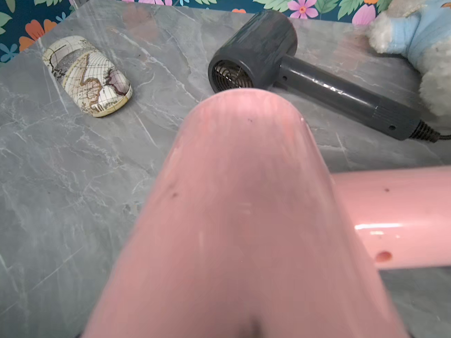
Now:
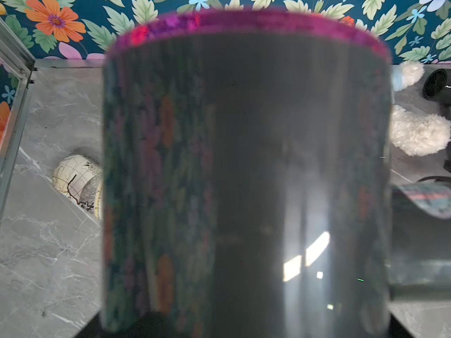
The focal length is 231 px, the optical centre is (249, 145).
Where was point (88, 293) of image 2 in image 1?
[4, 173]
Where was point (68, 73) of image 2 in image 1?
[116, 5]
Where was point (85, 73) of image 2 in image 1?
[131, 6]
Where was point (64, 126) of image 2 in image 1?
[88, 33]
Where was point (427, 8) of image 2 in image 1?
out of view
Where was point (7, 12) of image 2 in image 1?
out of view
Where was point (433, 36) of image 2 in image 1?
out of view
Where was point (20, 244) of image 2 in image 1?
out of view
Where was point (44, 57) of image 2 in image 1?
out of view
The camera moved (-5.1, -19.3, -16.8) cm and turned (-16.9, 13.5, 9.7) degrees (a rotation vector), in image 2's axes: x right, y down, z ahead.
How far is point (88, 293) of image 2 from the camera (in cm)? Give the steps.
Same point in image 1: (4, 173)
Lens distortion: small, but non-square pixels can throw off triangulation
Estimated depth: about 33.8 cm
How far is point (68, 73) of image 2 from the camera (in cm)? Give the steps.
Same point in image 1: (116, 5)
Lens distortion: small, but non-square pixels can throw off triangulation
Estimated depth: about 47.5 cm
